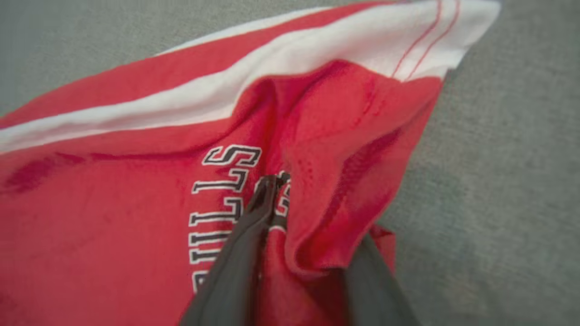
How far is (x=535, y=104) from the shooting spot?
0.078 meters
